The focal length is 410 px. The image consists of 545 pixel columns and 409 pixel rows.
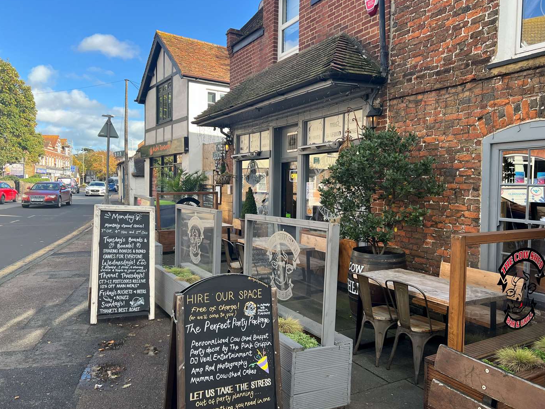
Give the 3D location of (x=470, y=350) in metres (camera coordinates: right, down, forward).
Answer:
(1.41, 1.03, 2.94)

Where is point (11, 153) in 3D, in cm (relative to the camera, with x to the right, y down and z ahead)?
(-2364, -460, 3766)

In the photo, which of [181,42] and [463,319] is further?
[181,42]

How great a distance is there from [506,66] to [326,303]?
3.44 metres

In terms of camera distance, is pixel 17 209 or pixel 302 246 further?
pixel 17 209

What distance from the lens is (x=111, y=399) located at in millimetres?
3313

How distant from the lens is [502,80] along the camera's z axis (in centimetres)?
465

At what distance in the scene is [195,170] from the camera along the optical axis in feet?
51.0

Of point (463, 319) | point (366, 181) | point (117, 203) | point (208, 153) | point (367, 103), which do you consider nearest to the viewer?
point (463, 319)

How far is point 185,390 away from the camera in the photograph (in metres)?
2.46

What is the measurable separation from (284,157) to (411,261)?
4119mm

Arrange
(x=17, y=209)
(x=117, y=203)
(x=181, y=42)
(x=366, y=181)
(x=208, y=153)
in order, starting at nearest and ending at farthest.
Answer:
(x=366, y=181) < (x=208, y=153) < (x=181, y=42) < (x=17, y=209) < (x=117, y=203)

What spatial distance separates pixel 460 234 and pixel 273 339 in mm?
1390

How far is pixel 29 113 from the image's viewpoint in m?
39.5

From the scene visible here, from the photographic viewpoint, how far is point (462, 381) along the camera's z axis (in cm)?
245

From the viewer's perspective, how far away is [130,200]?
12116 millimetres

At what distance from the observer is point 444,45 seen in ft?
17.6

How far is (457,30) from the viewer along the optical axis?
17.0ft

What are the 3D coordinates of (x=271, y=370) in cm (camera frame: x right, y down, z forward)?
(-1, 110, 275)

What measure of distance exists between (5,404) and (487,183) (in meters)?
5.14

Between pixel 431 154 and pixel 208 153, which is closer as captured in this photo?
pixel 431 154

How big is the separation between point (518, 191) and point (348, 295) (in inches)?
102

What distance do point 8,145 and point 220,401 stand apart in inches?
1665
